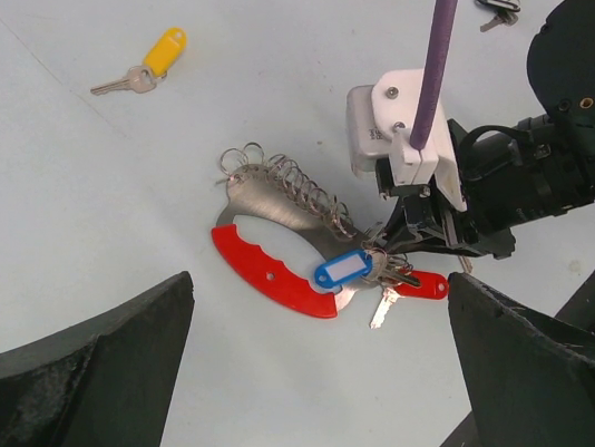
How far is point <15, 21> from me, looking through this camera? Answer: 38.8cm
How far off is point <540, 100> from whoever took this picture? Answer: 16.8cm
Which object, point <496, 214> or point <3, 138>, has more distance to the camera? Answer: Point <3, 138>
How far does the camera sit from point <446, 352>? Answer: 33.7cm
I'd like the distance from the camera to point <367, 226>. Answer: 36.4cm
